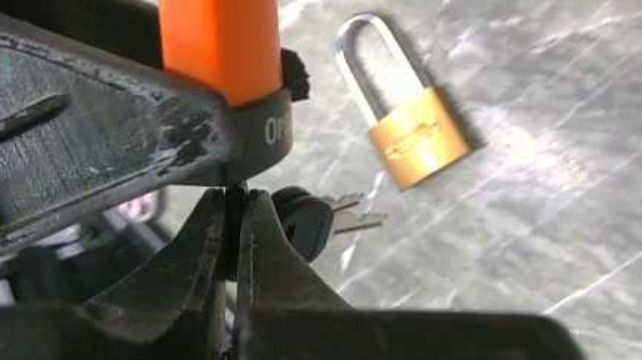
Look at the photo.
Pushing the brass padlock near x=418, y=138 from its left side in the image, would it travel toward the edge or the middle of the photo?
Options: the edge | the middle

the edge

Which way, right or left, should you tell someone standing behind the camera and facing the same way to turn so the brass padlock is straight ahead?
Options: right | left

right

